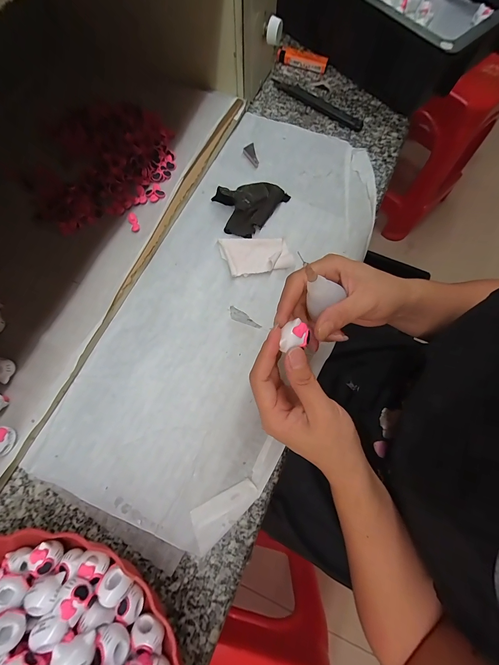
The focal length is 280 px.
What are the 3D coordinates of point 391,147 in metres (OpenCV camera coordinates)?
(0.203, -0.263, 0.399)

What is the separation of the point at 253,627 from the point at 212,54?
0.87 m

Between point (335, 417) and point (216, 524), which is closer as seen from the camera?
point (335, 417)

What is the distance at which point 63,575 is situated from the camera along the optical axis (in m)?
0.22

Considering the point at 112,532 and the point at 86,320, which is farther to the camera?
the point at 86,320

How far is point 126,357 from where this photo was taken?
295 mm

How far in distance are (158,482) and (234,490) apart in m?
0.07

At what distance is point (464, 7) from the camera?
0.50m

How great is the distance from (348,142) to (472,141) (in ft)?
3.57

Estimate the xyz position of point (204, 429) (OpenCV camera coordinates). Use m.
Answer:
(-0.044, 0.095, 0.274)

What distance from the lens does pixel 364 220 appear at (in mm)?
349

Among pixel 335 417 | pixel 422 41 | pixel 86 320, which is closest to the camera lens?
pixel 335 417

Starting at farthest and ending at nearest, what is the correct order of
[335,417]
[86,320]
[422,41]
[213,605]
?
[422,41], [86,320], [213,605], [335,417]

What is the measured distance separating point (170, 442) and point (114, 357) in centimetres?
10.7

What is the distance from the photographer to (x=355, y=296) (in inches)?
8.37

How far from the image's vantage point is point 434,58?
352mm

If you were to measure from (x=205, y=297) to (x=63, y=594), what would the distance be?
0.27 meters

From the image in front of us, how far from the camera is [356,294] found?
0.699ft

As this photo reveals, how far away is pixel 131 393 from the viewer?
0.932 ft

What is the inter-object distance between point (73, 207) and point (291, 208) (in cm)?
25.9

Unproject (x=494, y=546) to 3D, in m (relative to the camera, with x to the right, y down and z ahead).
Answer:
(0.136, 0.119, 0.156)

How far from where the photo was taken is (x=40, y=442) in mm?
269

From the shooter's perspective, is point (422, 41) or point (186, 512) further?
point (422, 41)
